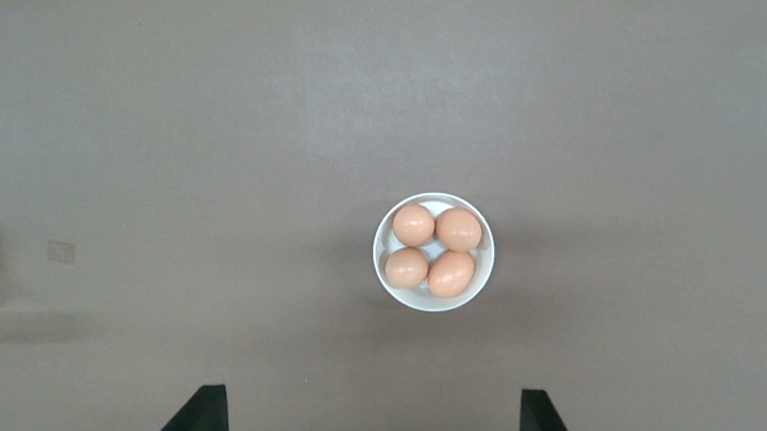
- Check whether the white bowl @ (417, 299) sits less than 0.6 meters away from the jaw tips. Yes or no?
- yes
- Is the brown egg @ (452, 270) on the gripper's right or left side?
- right
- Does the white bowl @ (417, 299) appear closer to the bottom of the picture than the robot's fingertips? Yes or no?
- no
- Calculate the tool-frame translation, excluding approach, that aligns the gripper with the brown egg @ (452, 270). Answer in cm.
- right by 5.4 centimeters and down by 3.0 centimeters
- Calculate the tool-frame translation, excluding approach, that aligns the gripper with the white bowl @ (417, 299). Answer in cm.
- right by 2.0 centimeters and down by 6.1 centimeters
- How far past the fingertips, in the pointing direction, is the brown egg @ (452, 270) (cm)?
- 32.6 centimeters
